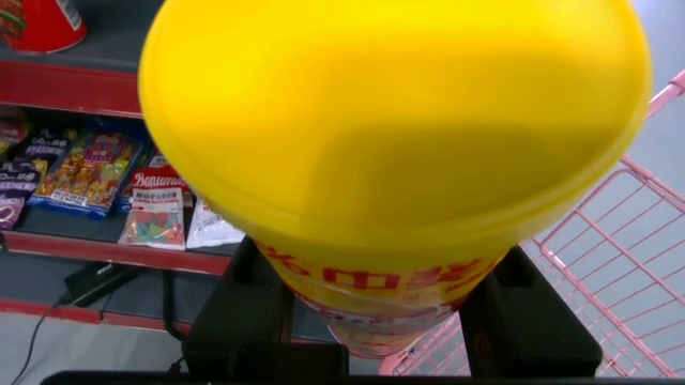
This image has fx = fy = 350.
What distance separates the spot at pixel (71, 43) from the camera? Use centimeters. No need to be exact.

The spot at pixel (71, 43) sits about 32 centimeters away.

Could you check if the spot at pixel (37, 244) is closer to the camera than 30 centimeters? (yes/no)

No.

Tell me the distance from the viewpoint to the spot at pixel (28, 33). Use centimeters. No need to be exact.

I'd estimate 30 centimeters.

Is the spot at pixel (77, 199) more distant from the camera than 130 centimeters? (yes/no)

No.

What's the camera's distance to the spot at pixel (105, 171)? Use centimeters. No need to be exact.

I'd say 72 centimeters.

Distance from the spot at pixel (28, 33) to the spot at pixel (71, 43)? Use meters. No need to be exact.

0.03 meters

